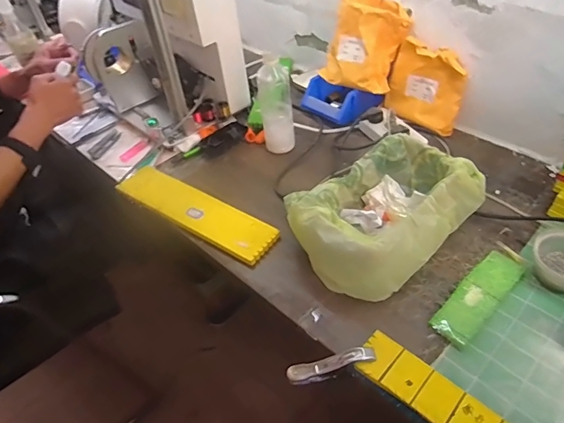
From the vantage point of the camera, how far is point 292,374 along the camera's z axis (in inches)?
21.97

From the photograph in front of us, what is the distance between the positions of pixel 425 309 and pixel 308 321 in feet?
0.552

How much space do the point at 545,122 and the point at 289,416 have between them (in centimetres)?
100.0

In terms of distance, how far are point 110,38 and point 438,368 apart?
90.0 cm

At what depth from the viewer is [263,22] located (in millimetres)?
1183

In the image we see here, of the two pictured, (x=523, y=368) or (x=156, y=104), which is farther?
(x=156, y=104)

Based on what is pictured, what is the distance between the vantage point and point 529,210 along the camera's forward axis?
725 millimetres

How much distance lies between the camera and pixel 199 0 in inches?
32.23

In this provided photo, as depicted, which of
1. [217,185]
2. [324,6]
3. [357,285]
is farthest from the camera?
[324,6]

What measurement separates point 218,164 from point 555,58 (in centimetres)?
65.3

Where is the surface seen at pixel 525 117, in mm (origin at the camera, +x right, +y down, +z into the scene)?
(465, -179, 789)

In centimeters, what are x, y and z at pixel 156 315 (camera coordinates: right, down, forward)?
(-36.8, 30.9, 128.9)

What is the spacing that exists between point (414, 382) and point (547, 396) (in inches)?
6.40

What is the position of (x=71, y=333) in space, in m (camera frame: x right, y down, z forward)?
(-0.419, 0.243, 0.879)

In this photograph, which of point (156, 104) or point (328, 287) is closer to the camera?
point (328, 287)

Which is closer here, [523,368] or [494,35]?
[523,368]

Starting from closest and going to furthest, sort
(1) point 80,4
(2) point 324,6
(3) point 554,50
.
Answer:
(3) point 554,50 → (2) point 324,6 → (1) point 80,4

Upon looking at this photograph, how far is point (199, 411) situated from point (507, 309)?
0.929 meters

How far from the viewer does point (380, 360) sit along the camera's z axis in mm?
537

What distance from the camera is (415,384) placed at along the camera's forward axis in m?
0.509

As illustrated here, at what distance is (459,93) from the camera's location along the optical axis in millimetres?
830

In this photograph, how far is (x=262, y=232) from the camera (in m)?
0.735

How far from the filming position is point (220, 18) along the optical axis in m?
0.873
